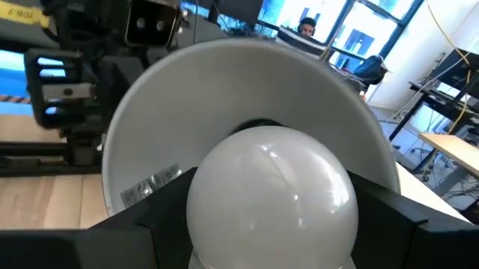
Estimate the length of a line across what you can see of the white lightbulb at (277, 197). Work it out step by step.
True size ≈ 5.3 cm
Edge pixels: (187, 197), (355, 197)
Size in the image = 355 − 187 = 168 px
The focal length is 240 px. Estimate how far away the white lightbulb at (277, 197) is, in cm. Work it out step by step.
Depth = focal length × true size / size in the image = 240 × 5.3 / 168 = 7.6 cm
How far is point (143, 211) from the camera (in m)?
0.07
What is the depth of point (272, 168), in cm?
7.1
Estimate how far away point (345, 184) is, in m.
0.07
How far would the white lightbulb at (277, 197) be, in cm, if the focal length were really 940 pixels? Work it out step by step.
Depth = focal length × true size / size in the image = 940 × 5.3 / 168 = 29.7 cm
